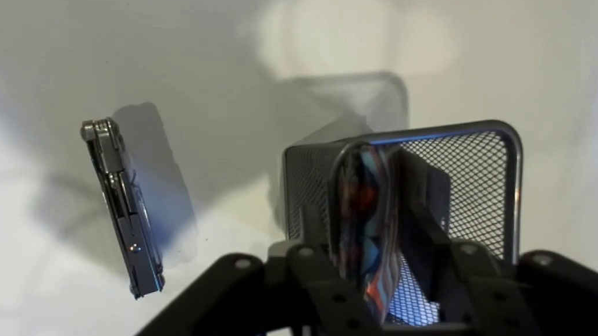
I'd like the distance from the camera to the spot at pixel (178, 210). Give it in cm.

Depth: 25.4 centimetres.

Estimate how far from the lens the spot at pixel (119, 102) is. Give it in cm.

23.2 centimetres.

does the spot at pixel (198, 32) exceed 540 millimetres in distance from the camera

No

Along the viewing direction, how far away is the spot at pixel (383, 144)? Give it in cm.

The camera is 17.7 centimetres from the spot at pixel (383, 144).

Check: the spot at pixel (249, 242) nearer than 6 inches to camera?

No

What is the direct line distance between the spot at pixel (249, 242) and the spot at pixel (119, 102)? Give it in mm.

They're about 116 millimetres apart.

